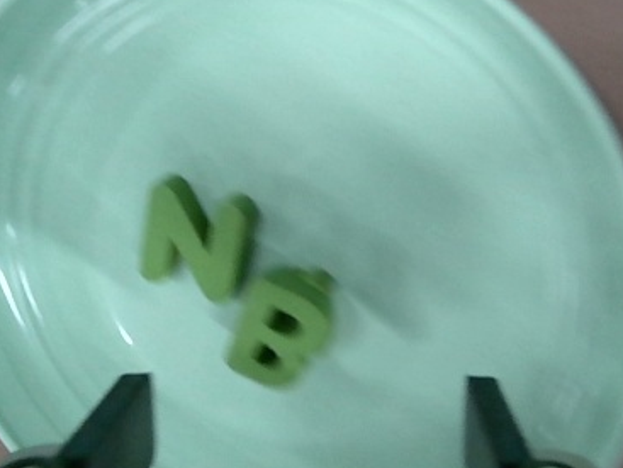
### Depth to point (605,256), please. I need it in inches. Leave out the unit.
6.0

### What depth would a depth sensor at the camera report for point (528,246)? I need it in inches. Leave out the unit.
6.7

### How much distance separates the camera from point (420,333)? I need it in inches. Leave out the unit.
7.5

### Find the distance between point (508,341) and the camera. I need it in inches. Leave out the unit.
7.2

### How far off is point (376,358) from whoever took this picture? I need it in inches. Leave out the unit.
7.8

